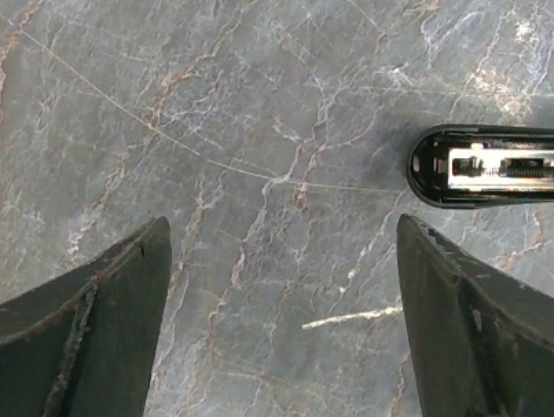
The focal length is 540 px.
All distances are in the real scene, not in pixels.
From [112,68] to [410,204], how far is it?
12.4 centimetres

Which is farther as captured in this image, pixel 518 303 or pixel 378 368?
pixel 378 368

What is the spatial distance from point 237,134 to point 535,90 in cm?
11.2

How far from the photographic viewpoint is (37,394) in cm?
7.4

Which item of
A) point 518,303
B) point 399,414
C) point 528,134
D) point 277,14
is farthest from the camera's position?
point 399,414

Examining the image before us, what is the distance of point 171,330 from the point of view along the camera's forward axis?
21.7 cm

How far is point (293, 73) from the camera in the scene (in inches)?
7.79

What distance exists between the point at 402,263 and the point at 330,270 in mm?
69

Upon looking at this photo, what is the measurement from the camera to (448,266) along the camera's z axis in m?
0.106

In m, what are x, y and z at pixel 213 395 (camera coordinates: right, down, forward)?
(-0.025, 0.073, 0.220)

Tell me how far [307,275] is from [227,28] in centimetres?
9.8

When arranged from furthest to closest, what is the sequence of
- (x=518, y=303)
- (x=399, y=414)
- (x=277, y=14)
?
(x=399, y=414), (x=277, y=14), (x=518, y=303)

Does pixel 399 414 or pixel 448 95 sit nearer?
pixel 448 95

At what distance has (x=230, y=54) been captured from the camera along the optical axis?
0.198 meters

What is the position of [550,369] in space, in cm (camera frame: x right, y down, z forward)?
(3.2, 1.9, 6.3)

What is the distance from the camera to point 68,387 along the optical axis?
83mm

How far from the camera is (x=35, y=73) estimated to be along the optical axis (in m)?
0.204

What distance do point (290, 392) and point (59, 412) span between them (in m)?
0.148

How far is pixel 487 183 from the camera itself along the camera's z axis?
172 millimetres

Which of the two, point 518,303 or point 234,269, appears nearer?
point 518,303

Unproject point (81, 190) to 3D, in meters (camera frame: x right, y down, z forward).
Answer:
(-0.075, -0.007, 0.210)

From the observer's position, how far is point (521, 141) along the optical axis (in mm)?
172

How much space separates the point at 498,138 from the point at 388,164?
43 mm
